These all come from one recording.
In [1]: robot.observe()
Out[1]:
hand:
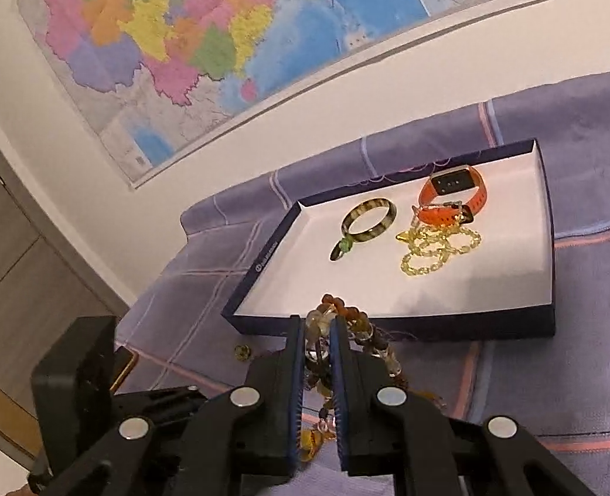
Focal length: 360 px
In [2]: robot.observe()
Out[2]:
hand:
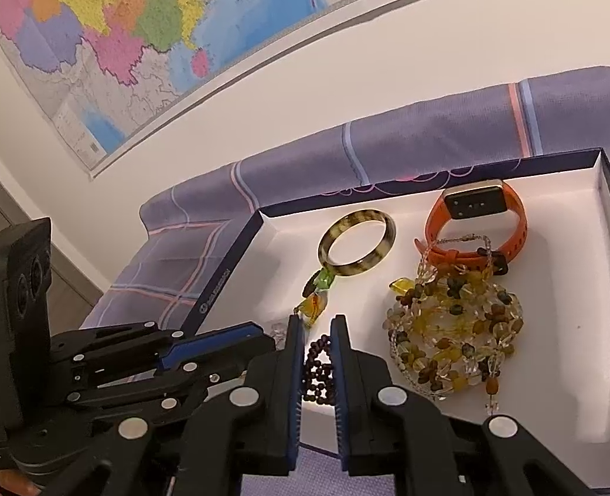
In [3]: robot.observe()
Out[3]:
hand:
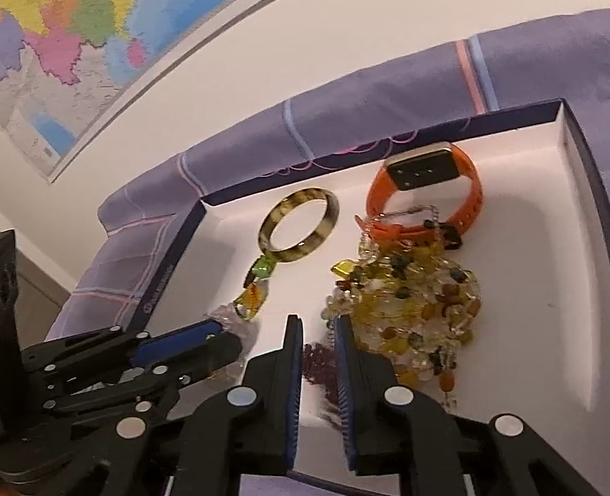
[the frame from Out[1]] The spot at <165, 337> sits 45 cm from the camera.
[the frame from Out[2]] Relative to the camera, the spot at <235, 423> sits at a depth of 7 cm.
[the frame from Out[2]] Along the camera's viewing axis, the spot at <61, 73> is 48 cm out.
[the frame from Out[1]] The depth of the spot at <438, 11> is 31 cm.
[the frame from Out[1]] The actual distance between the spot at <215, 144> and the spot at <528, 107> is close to 50 cm.
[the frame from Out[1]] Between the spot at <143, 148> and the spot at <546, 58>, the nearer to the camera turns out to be the spot at <546, 58>.
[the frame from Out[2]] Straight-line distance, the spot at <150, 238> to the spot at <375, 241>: 44 cm.
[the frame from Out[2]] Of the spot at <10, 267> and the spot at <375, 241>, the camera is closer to the spot at <10, 267>.
